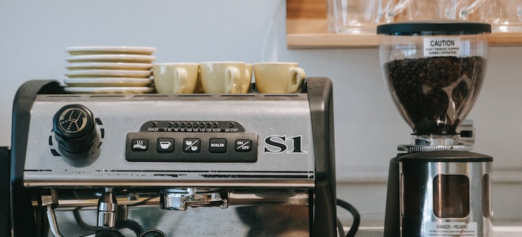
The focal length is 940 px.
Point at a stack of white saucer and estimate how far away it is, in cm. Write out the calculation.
Position in the image: (110, 70)
Edge pixels: (67, 70), (150, 69)
Span in the image = sqrt((150 - 67)^2 + (70 - 69)^2) = 83 px
True span ≈ 11.5 cm
Depth = focal length * true span / span in the image = 940 * 11.5 / 83 = 130.2 cm
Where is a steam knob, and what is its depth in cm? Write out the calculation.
Position in the image: (74, 128)
Edge pixels: (70, 104), (79, 153)
Span in the image = sqrt((79 - 70)^2 + (153 - 104)^2) = 50 px
True span ≈ 6.0 cm
Depth = focal length * true span / span in the image = 940 * 6.0 / 50 = 112.8 cm
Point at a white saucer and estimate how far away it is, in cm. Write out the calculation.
Position in the image: (110, 50)
Edge pixels: (65, 49), (155, 50)
Span in the image = sqrt((155 - 65)^2 + (50 - 49)^2) = 90 px
True span ≈ 12.5 cm
Depth = focal length * true span / span in the image = 940 * 12.5 / 90 = 130.6 cm
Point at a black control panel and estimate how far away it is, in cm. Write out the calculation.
Position in the image: (192, 141)
Edge pixels: (127, 141), (257, 143)
Span in the image = sqrt((257 - 127)^2 + (143 - 141)^2) = 130 px
True span ≈ 16.1 cm
Depth = focal length * true span / span in the image = 940 * 16.1 / 130 = 116.4 cm
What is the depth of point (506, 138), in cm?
164.1
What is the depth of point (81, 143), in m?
1.145
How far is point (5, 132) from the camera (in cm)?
164.4
